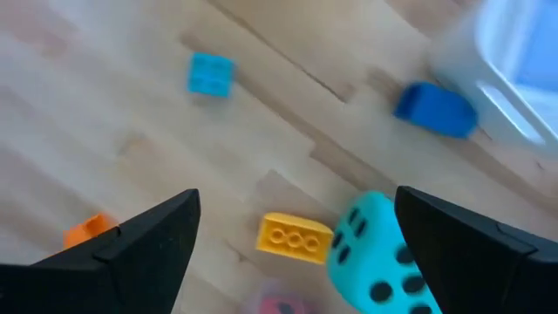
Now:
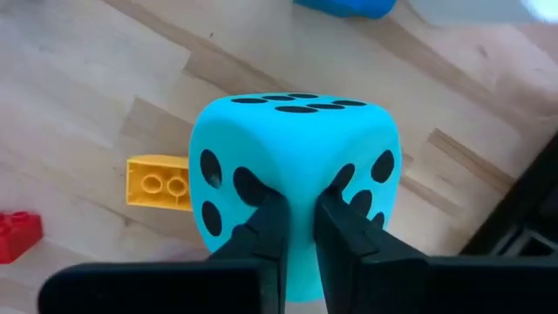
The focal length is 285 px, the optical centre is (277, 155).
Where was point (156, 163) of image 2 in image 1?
[284, 221]
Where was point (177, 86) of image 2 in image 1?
[302, 165]
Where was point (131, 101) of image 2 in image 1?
[265, 172]
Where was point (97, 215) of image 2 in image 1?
[222, 250]
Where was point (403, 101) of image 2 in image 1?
[470, 195]
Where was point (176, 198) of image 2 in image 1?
[292, 248]
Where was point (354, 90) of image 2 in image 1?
[432, 183]
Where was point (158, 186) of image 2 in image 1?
[280, 238]
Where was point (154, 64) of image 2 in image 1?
[289, 149]
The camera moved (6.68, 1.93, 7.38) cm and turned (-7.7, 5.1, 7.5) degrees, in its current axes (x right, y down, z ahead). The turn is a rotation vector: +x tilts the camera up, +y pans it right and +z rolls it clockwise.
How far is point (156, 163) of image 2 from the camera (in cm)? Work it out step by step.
In image 1: (284, 221)
Lens distortion: small
With the camera's turn undone = (284, 221) rotated by (7.7, -5.1, -7.5) degrees = (265, 182)
Disparity in x = 265 - 156 = 109 px
Pixels from centre = 265 - 277 = -12 px
Depth = (focal length * move right - pixels from centre * move ahead) / disparity = (285 * 6.68 - (-12) * 7.38) / 109 = (1903.8 - (-88.56)) / 109 = 1992.36 / 109 = 18.3 cm
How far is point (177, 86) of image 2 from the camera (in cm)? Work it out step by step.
In image 1: (302, 165)
Lens distortion: small
With the camera's turn undone = (302, 165) rotated by (7.7, -5.1, -7.5) degrees = (275, 125)
Disparity in x = 275 - 177 = 98 px
Pixels from centre = 275 - 277 = -2 px
Depth = (focal length * move right - pixels from centre * move ahead) / disparity = (285 * 6.68 - (-2) * 7.38) / 98 = (1903.8 - (-14.76)) / 98 = 1918.56 / 98 = 19.6 cm
